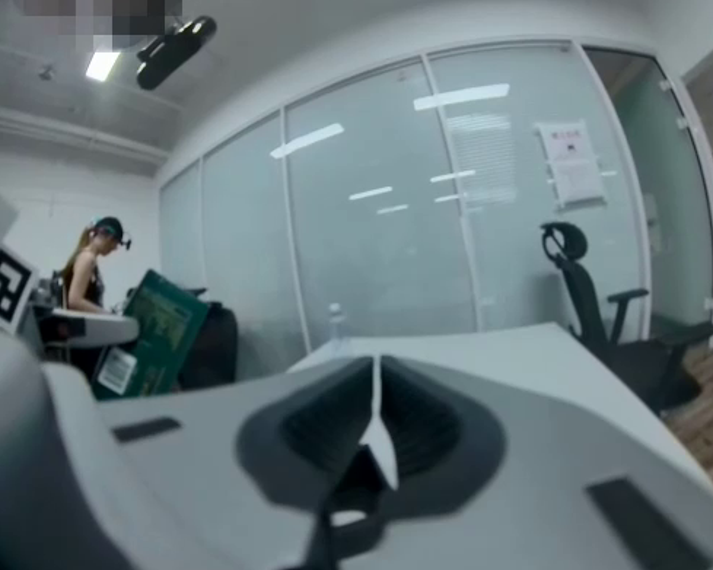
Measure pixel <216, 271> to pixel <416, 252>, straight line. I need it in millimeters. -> Around 1745 millimeters, point to point.
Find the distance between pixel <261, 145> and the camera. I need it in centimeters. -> About 147.6 centimeters.
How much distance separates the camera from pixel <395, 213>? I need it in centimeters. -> 115.8 centimeters, roughly.
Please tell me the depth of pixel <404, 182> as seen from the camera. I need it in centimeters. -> About 111.1 centimeters from the camera.
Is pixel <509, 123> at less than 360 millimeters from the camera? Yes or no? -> No
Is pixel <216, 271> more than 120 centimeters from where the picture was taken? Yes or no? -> Yes
